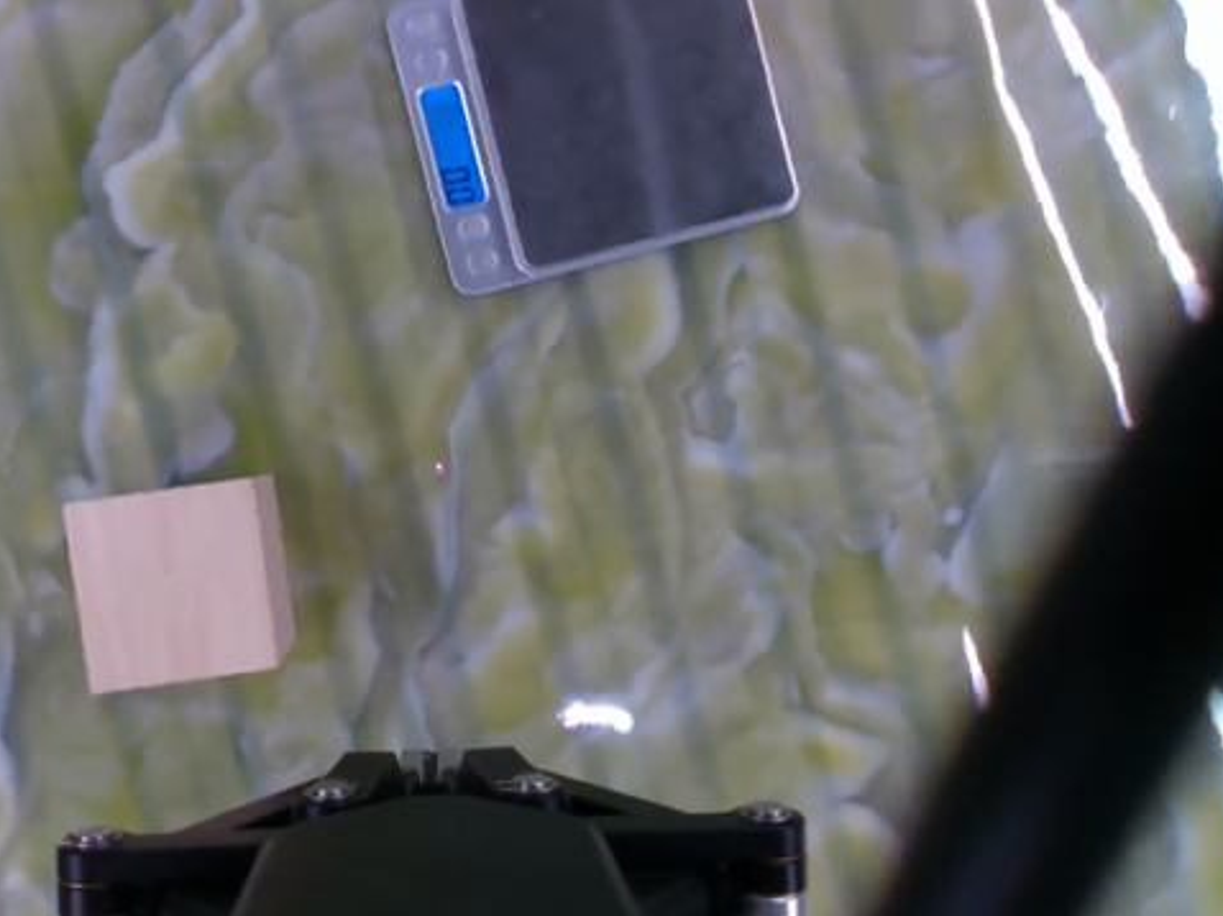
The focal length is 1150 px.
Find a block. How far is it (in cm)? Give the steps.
Position in the image: (177, 548)
Edges: (167, 489), (194, 679)
Size in the image = √((194 − 167)² + (679 − 489)²) = 192 px
Physical size ≈ 6.0 cm
Depth = focal length × physical size / size in the image = 1150 × 6.0 / 192 = 35.9 cm
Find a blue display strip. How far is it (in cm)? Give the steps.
Position in the image: (438, 98)
Edges: (438, 85), (467, 205)
Size in the image = √((467 − 438)² + (205 − 85)²) = 123 px
Physical size ≈ 4.3 cm
Depth = focal length × physical size / size in the image = 1150 × 4.3 / 123 = 40.2 cm
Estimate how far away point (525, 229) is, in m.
0.408
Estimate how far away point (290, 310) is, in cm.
42.1
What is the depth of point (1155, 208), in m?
0.428
